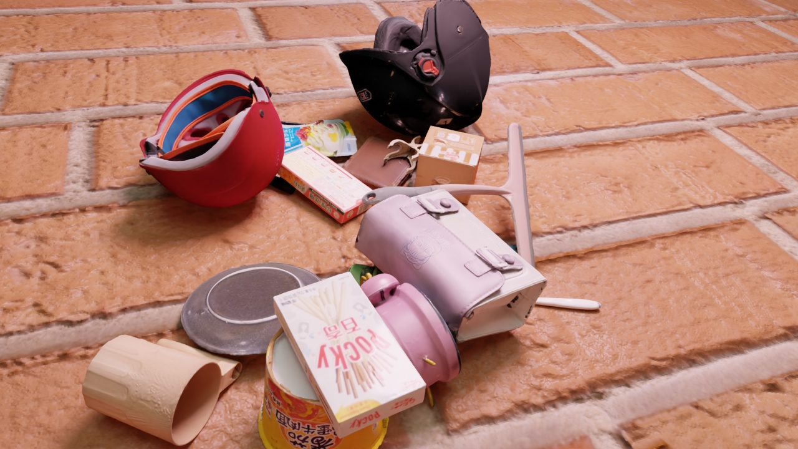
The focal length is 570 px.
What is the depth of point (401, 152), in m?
0.933
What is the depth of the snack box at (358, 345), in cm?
53.2
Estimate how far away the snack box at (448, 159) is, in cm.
93.9
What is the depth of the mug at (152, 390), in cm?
59.4
